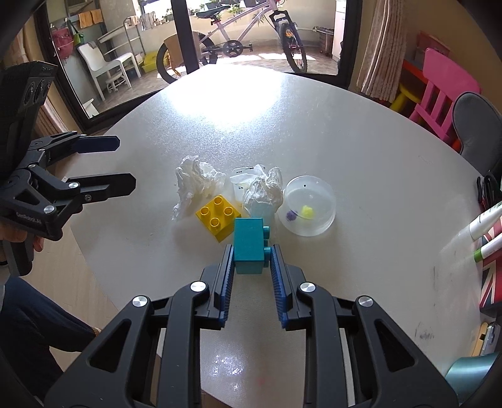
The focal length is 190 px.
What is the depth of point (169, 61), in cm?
112.8
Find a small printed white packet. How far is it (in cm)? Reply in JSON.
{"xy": [240, 183], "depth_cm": 20.6}
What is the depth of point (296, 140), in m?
0.249
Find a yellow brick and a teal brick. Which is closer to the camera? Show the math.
Yellow brick: pixel (218, 216), depth ≈ 17.4 cm
Teal brick: pixel (250, 242), depth ≈ 12.0 cm
Comparison: 12.0 < 17.4
Closer to the camera: teal brick
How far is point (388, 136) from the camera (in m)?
0.252
